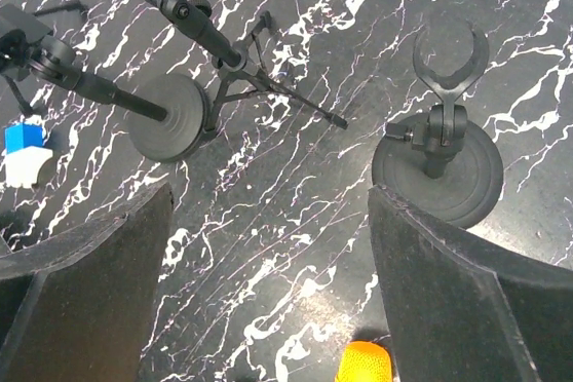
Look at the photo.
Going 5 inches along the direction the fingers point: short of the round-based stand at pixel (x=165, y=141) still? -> yes
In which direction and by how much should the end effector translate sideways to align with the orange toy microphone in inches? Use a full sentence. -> Taken left-right from the claw, the orange toy microphone is located 3.2 inches to the right.
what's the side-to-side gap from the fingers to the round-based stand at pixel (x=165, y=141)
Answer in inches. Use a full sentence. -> The side offset from the fingertips to the round-based stand at pixel (x=165, y=141) works out to 4.9 inches to the left.
